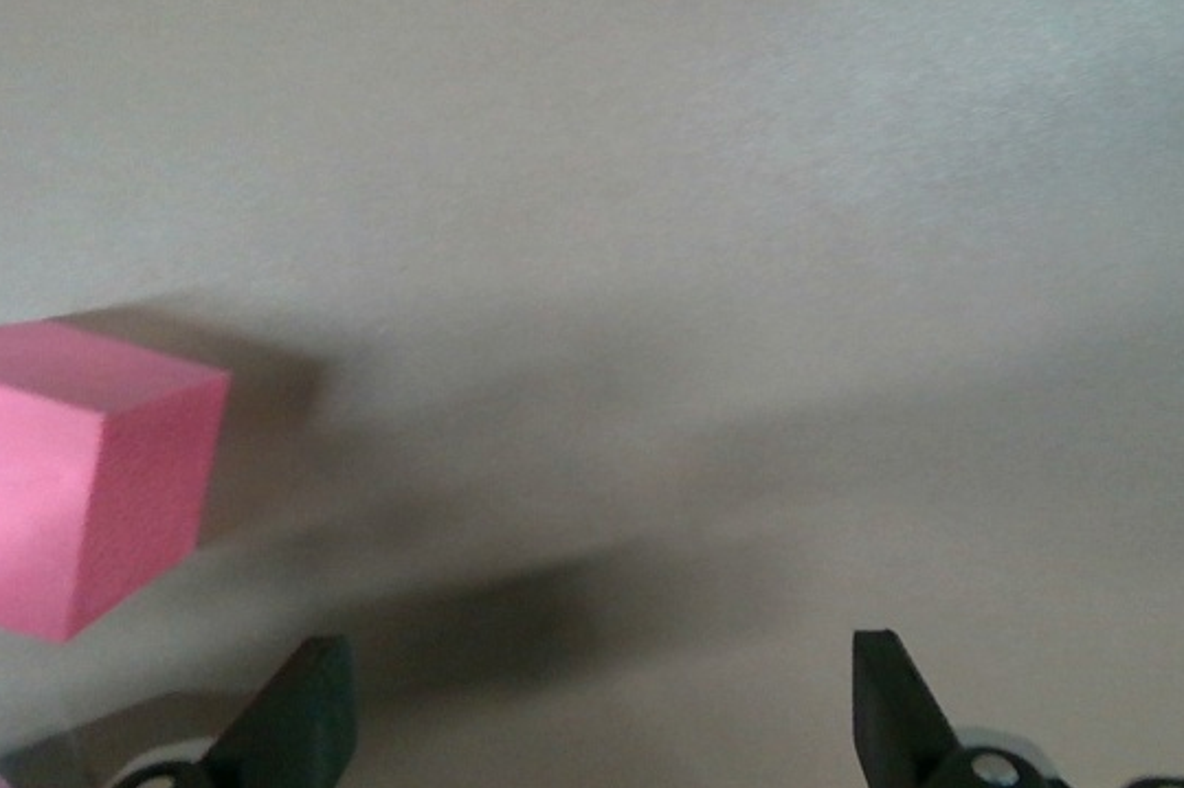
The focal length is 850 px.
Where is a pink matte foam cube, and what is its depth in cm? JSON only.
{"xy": [82, 431], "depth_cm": 19.8}
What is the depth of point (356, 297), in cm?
25.2
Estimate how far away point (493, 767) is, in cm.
27.0
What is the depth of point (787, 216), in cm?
24.6
